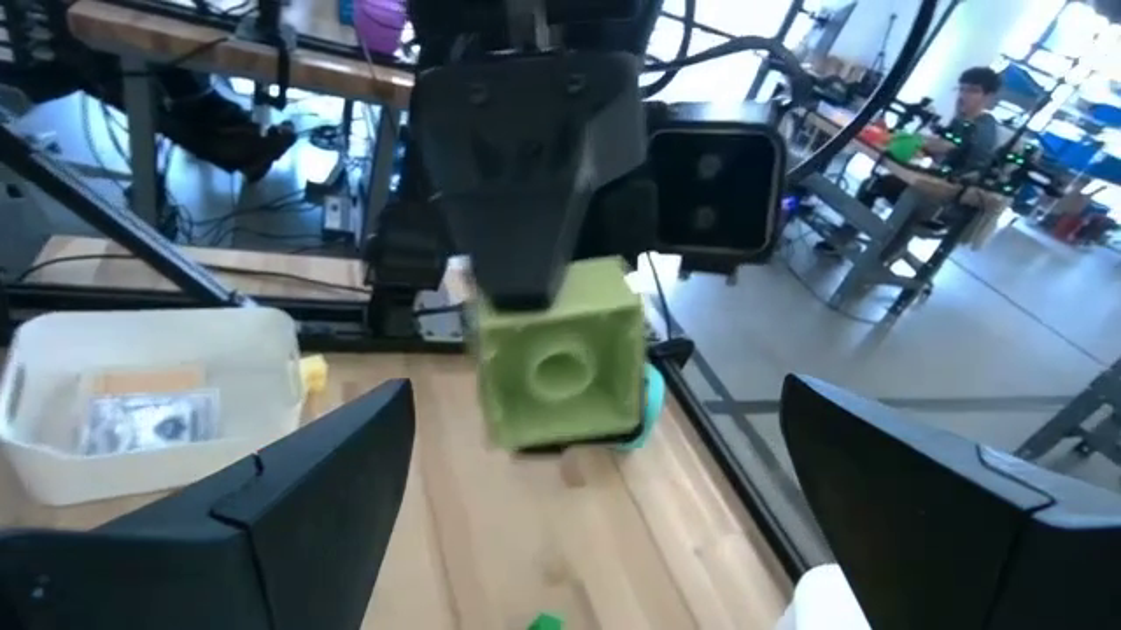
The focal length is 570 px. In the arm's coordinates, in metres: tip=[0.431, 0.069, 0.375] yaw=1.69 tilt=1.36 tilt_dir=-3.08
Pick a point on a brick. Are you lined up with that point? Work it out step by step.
Brick: at (561, 366)
Going straight down, the gripper lands at: (603, 433)
Gap right in the picture ≈ -0.011 m
Gap up in the picture ≈ 0.006 m
Picture right, in the arm's axes = (cos(yaw), sin(yaw)) = (cos(1.69), sin(1.69)) = (-0.119, 0.993)
Picture up, in the arm's axes = (-sin(yaw), cos(yaw)) = (-0.993, -0.119)
Move = gap right × picture right + gap up × picture up = -0.011 × (-0.119, 0.993) + 0.006 × (-0.993, -0.119) = (-0.005, -0.012) m
Target = tip + move = (0.431, 0.069) + (-0.005, -0.012) = (0.426, 0.057) m
Distance to move = √((-0.005)² + (-0.012)²) = 0.013 m
Lined up (within 0.02 m)? 0.013 < 0.02, so yes
